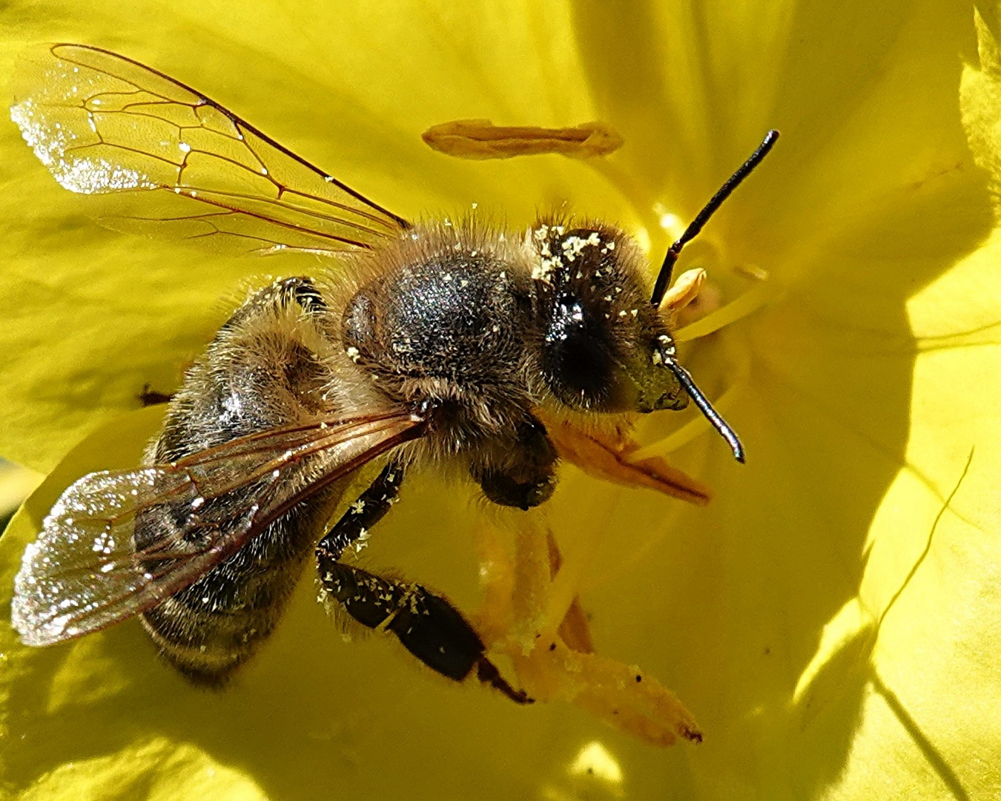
What is the distance between the camera and the honey bee?
a) 9.1 centimetres b) 5.0 centimetres
b
